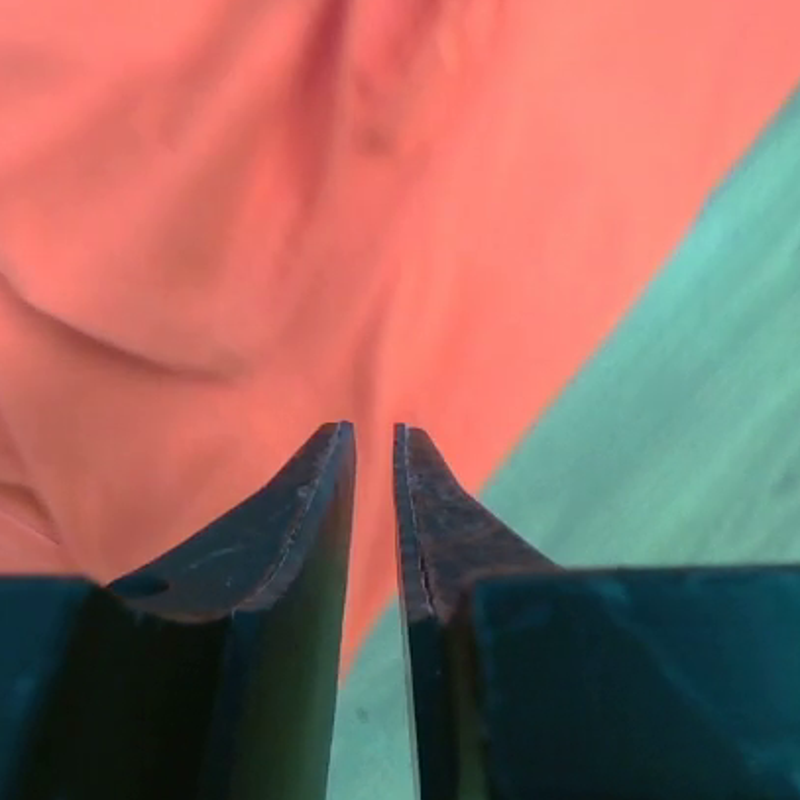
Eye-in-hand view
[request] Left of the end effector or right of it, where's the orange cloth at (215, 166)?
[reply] The orange cloth at (215, 166)? left.
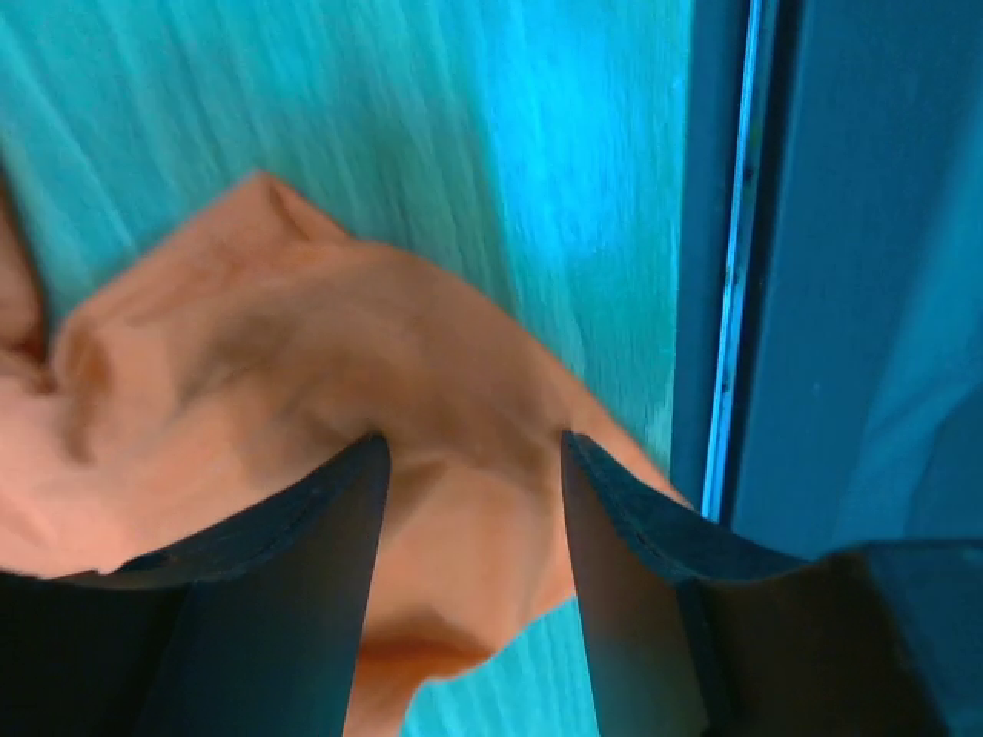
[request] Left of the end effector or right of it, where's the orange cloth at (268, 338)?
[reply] The orange cloth at (268, 338)? left.
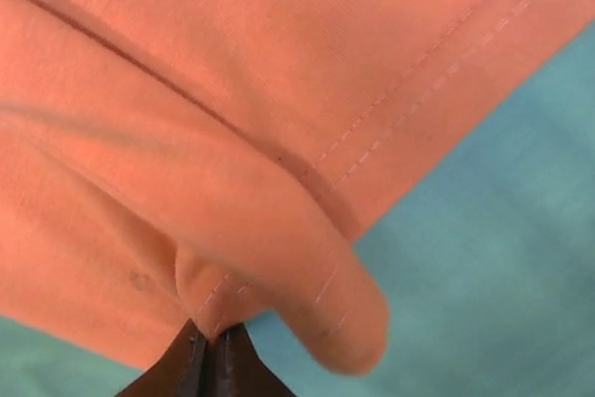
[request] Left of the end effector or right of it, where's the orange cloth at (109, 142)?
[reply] The orange cloth at (109, 142)? left.
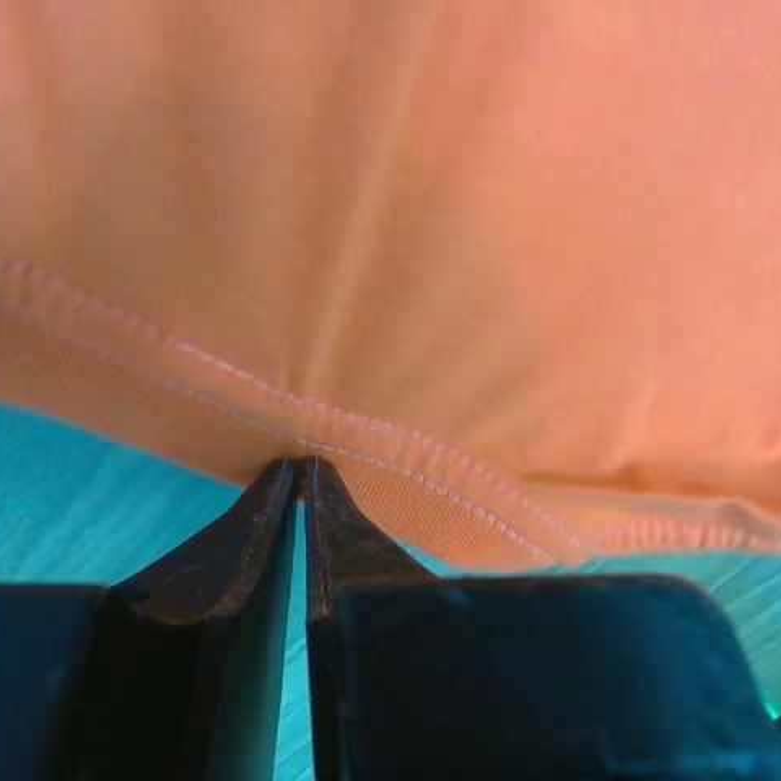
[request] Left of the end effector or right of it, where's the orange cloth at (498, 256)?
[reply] The orange cloth at (498, 256)? right.
